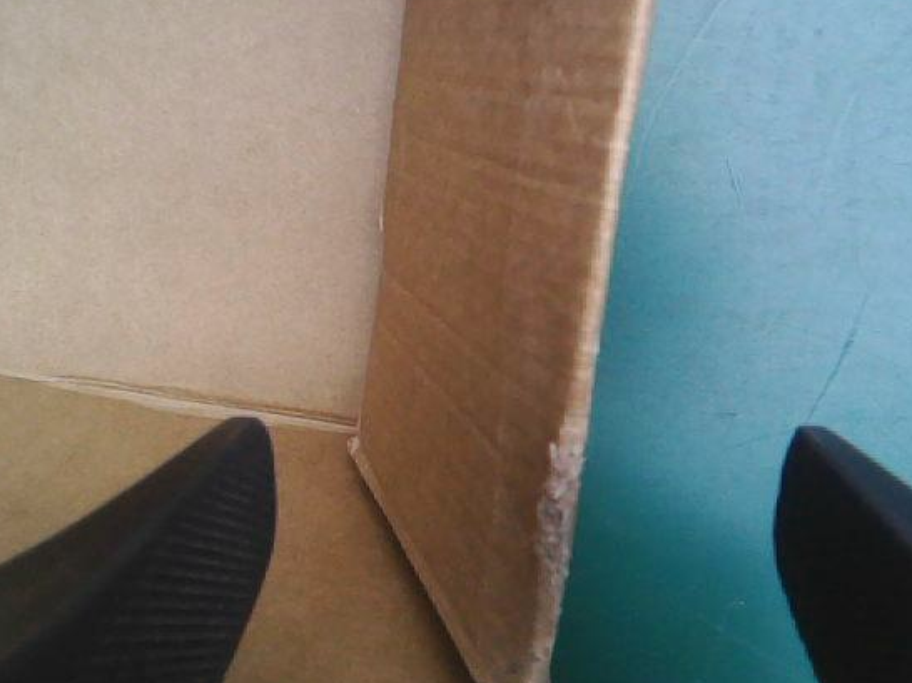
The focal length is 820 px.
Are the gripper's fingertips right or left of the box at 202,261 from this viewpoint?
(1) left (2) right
(2) right
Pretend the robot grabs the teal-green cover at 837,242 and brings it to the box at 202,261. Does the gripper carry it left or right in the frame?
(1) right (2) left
(2) left
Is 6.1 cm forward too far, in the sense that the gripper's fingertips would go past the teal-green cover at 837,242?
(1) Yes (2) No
(2) No
